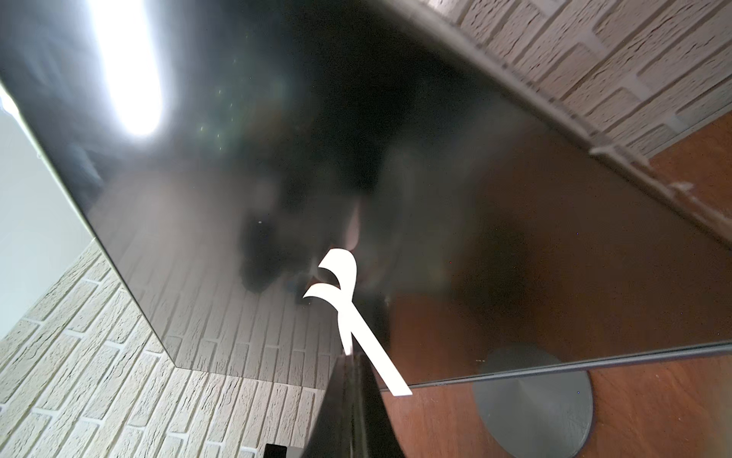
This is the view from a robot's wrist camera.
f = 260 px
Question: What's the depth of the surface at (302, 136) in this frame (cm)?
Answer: About 7.8 centimeters.

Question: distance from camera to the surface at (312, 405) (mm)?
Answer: About 817 millimeters.

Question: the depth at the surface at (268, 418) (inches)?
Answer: About 29.6 inches.

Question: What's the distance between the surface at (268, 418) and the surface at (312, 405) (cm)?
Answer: About 13.6 centimeters.

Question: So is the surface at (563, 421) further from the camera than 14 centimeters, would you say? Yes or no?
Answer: Yes.

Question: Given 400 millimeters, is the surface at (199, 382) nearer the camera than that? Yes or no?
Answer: No.

